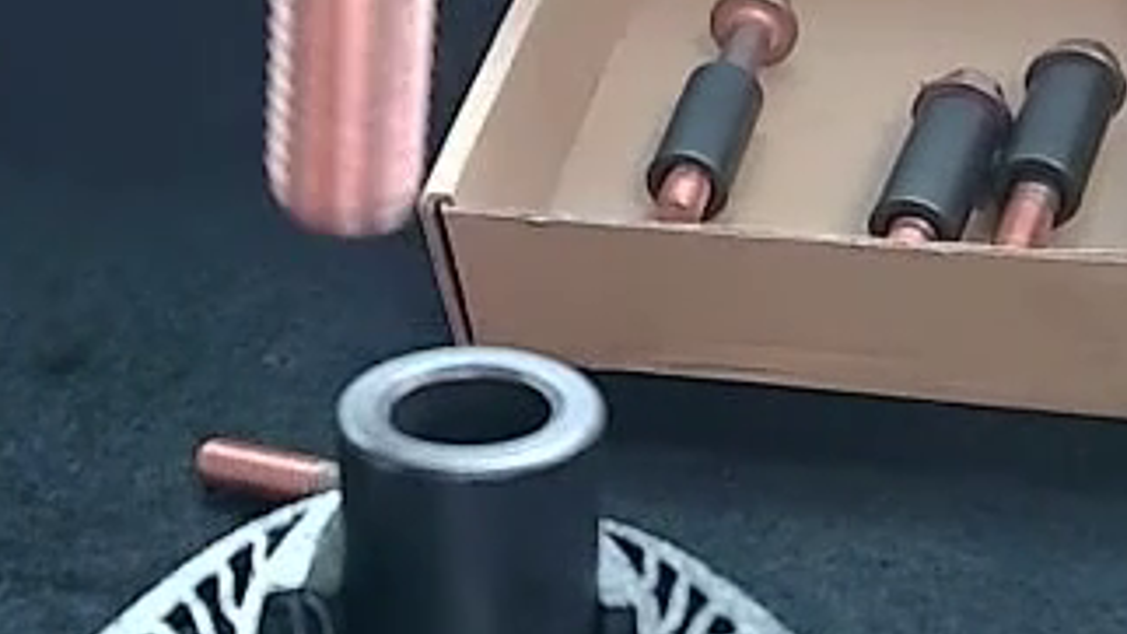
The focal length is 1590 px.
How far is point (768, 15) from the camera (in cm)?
37.3
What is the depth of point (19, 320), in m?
0.35
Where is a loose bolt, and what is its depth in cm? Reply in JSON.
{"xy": [264, 467], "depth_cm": 30.0}
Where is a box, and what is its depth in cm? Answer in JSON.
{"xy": [866, 302], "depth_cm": 27.6}
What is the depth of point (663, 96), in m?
0.38
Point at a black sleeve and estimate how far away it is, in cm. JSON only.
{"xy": [470, 618], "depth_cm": 11.4}
